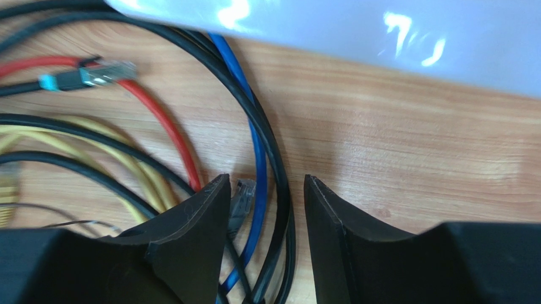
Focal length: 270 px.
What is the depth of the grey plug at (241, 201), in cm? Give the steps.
Actual span ≈ 3.4 cm
Opposite edges: (230, 234), (249, 179)
Apparent span = √((249 - 230)² + (234 - 179)²) = 58 px
Distance from the camera = focal length × actual span / apparent span = 270 × 3.4 / 58 = 15.8 cm
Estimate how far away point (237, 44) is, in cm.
14.9
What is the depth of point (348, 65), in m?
0.145
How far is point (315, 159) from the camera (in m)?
0.153
